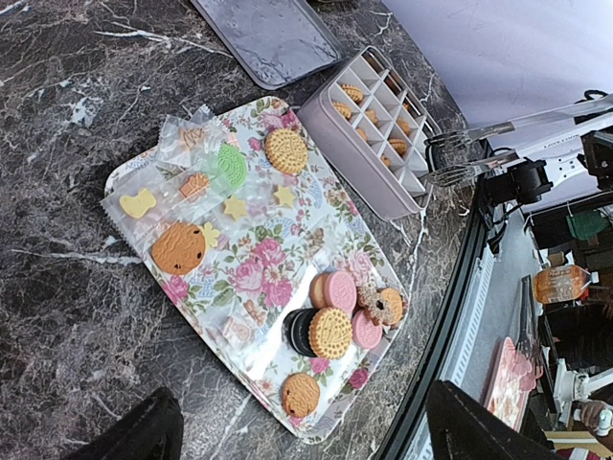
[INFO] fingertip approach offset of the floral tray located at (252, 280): 7 inches
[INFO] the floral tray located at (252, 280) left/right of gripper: left
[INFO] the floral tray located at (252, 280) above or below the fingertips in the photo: above
